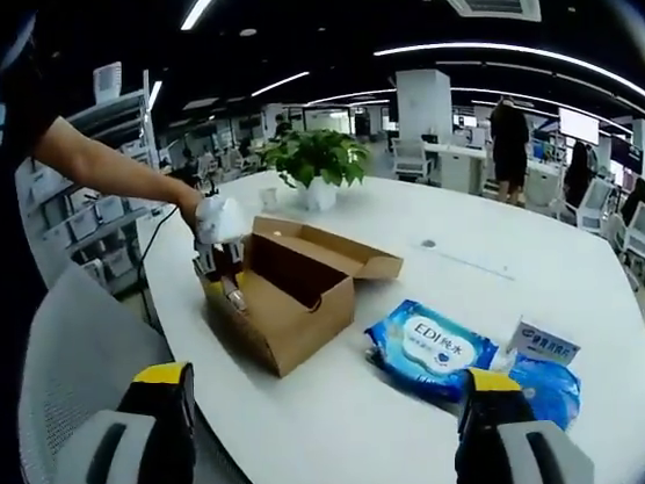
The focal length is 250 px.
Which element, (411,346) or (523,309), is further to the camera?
(523,309)

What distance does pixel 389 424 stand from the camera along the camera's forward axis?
0.22 metres

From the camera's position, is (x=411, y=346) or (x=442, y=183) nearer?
(x=411, y=346)

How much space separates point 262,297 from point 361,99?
20.860 ft

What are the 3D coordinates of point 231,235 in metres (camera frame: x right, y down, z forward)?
(-0.142, -0.012, 0.364)

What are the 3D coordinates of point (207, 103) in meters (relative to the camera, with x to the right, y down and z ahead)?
(-2.924, -3.544, 5.021)

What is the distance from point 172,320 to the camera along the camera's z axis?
416mm

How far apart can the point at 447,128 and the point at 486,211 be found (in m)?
5.26

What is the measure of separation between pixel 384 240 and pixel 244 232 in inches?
15.11

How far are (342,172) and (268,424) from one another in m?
0.77

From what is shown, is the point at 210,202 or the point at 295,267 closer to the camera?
the point at 210,202

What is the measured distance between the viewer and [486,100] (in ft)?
15.00

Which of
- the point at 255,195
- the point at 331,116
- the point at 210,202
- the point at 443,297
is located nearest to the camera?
the point at 210,202

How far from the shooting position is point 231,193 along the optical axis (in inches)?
55.26

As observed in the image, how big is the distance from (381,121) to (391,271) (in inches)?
242.50

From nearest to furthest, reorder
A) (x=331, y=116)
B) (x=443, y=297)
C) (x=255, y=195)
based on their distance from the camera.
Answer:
(x=443, y=297)
(x=255, y=195)
(x=331, y=116)

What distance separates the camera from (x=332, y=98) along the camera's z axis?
18.136 feet

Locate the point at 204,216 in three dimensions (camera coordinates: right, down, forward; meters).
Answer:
(-0.170, -0.038, 0.326)

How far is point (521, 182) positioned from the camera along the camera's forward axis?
2022 millimetres

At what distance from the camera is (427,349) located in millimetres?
273

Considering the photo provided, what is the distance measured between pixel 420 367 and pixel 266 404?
0.20 metres

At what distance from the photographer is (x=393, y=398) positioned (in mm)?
250

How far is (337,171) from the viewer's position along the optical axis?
0.80 metres
